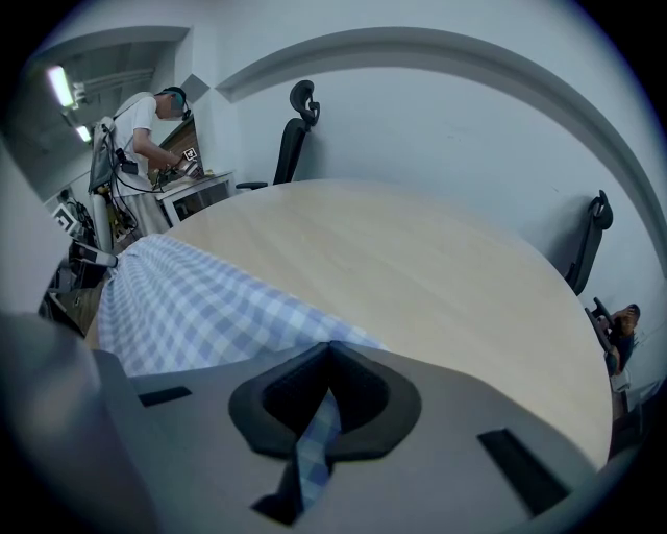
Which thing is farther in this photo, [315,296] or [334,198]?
[334,198]

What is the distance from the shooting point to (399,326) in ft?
0.405

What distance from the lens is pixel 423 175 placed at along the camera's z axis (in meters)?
0.698

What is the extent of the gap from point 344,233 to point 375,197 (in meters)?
0.220

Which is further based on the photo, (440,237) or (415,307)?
(440,237)

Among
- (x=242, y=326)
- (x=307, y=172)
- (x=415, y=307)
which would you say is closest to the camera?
(x=242, y=326)

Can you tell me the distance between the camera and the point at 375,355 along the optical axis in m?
0.084

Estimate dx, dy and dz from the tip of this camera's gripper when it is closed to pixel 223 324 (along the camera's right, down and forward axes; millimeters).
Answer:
(-86, 0, 10)

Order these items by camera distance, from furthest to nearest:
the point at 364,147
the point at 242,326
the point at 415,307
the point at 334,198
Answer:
1. the point at 364,147
2. the point at 334,198
3. the point at 415,307
4. the point at 242,326

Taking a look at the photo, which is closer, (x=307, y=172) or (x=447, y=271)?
(x=447, y=271)

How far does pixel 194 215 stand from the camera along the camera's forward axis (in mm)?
332

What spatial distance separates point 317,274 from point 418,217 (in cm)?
26.4

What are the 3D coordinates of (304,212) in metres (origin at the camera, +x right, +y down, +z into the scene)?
(-0.053, -0.104, 0.308)

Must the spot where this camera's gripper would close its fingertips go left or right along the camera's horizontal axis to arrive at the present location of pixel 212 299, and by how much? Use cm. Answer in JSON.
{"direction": "left", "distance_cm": 11.0}

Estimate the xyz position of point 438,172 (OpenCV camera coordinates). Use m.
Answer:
(0.547, -0.466, 0.654)

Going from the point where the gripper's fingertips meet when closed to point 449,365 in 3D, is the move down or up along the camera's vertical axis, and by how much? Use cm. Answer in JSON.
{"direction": "down", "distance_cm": 2.7}

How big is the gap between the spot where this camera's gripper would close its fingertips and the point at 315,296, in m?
0.048

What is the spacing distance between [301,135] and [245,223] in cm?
69.9

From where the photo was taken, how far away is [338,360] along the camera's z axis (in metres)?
0.090

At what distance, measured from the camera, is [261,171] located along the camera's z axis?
1111 millimetres

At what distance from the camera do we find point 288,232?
0.802 ft

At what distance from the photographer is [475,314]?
12.6 cm

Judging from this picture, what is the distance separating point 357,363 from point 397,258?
153 mm

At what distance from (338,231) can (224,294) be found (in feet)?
0.590

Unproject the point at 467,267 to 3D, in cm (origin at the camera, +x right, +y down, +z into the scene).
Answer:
(19.2, 0.5, 18.3)

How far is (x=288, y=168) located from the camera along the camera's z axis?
623 millimetres

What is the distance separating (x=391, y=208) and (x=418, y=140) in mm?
631
